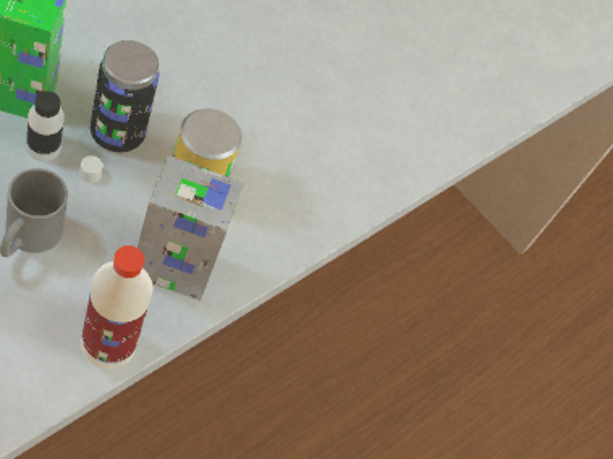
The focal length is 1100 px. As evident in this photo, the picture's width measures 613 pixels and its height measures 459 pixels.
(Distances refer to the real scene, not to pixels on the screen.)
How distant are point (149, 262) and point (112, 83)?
21.4 centimetres

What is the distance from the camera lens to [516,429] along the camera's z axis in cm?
213.8

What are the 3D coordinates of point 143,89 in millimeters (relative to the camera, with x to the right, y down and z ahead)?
(-190, -164, 1276)

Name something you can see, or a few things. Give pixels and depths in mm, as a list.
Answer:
- box (186, 225): 1172 mm

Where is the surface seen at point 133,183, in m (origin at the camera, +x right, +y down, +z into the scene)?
(-0.214, -0.057, 1.355)

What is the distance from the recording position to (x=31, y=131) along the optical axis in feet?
4.25

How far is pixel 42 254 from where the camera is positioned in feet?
4.17

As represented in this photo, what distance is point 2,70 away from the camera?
4.243 feet

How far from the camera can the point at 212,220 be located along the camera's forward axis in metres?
1.16

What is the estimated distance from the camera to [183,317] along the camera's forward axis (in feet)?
4.19

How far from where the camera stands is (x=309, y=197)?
4.633ft

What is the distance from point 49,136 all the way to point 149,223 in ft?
0.67

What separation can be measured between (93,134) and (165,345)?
0.966 feet

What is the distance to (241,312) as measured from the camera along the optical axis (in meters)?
1.32
